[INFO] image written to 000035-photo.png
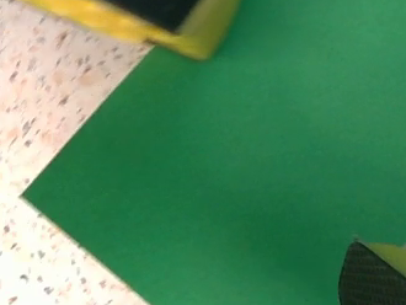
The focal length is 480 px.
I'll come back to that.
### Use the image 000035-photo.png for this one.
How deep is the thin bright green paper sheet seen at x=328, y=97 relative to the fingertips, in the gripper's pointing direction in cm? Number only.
7

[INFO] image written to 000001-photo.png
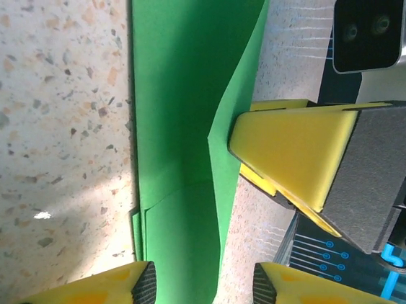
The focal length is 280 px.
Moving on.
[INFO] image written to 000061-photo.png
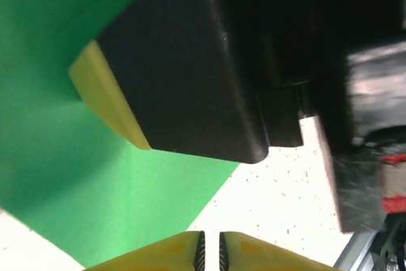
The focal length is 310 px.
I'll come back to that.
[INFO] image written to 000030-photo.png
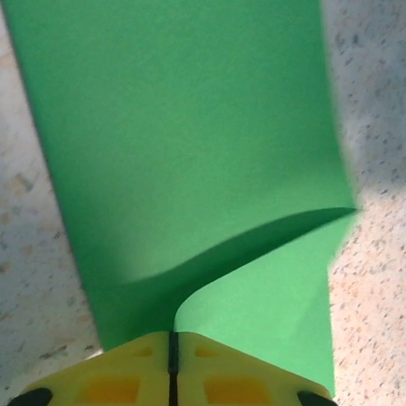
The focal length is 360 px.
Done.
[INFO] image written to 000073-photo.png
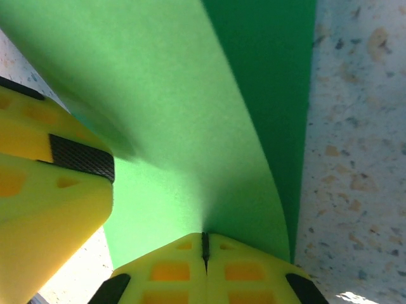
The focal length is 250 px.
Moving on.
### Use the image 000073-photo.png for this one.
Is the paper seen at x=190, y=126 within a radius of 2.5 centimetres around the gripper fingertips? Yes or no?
no

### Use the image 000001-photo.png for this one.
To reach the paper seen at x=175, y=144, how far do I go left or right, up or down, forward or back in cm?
left 1, up 3, forward 4

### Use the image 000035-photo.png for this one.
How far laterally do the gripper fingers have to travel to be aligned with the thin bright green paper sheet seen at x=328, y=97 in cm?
right 6

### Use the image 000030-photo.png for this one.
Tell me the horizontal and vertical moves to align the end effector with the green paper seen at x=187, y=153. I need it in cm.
right 0, up 4

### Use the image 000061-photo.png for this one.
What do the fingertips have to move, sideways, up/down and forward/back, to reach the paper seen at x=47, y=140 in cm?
left 6, up 2, forward 3

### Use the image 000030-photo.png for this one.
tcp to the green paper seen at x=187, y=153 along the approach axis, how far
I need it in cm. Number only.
3

